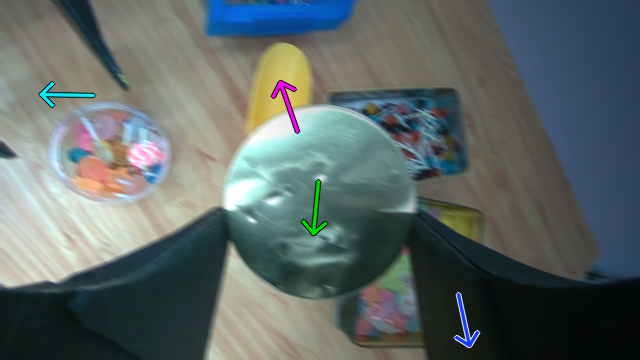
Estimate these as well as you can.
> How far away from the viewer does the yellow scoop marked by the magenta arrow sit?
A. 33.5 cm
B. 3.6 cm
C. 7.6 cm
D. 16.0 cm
A
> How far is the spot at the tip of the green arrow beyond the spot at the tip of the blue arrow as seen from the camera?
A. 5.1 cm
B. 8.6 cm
A
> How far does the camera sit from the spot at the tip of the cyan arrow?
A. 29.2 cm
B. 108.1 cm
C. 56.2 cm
A
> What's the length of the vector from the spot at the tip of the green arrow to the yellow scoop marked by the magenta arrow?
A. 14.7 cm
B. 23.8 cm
B
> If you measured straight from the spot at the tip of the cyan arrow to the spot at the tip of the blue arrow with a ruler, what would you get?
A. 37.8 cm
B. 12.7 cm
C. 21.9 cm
A
